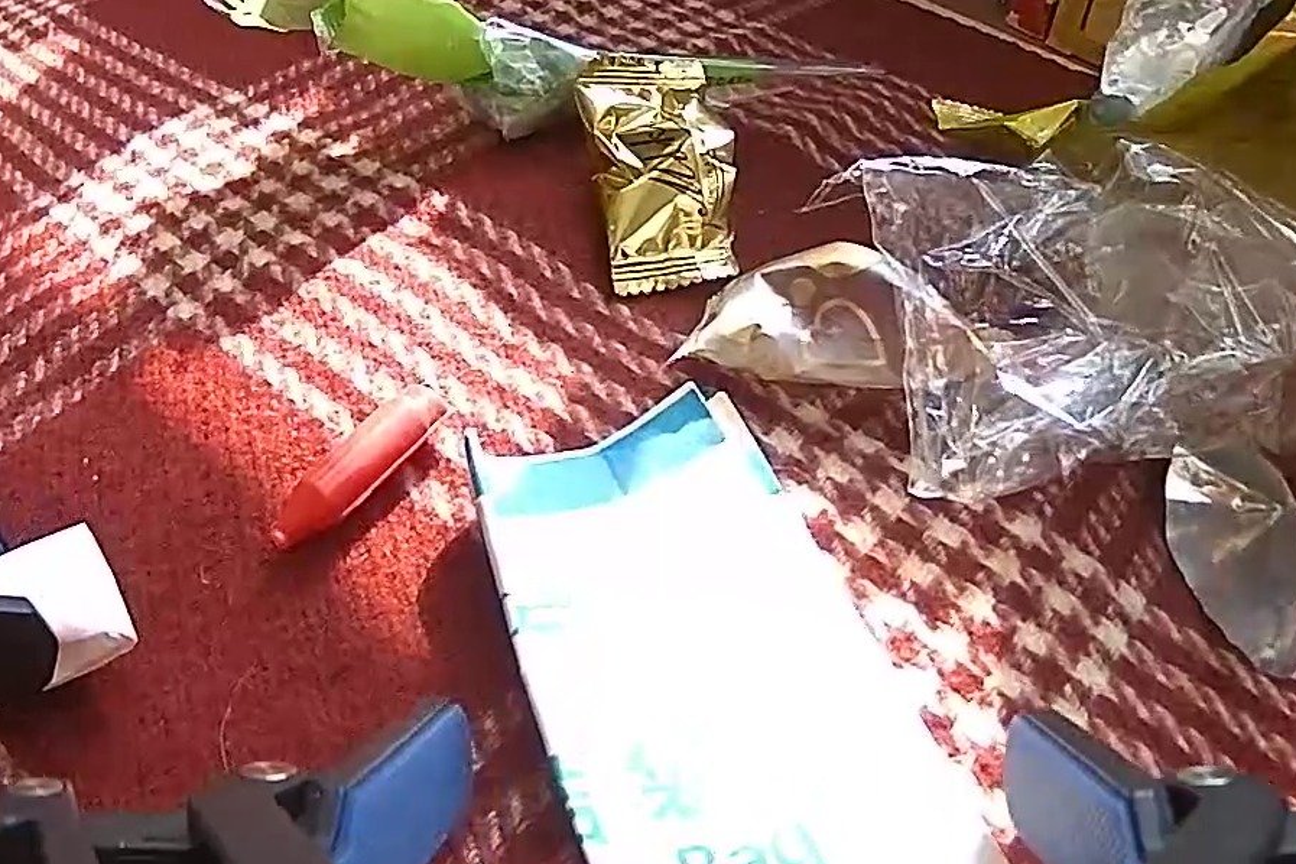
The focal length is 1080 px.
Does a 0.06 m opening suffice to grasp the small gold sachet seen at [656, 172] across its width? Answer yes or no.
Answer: Yes.
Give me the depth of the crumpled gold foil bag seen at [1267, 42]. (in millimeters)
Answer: Approx. 201 mm.
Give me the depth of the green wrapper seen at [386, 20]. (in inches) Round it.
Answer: Approx. 10 in.
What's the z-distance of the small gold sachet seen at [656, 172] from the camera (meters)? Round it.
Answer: Approx. 0.26 m.
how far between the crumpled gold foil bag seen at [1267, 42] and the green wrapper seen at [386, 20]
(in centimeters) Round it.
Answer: Approx. 21 cm.
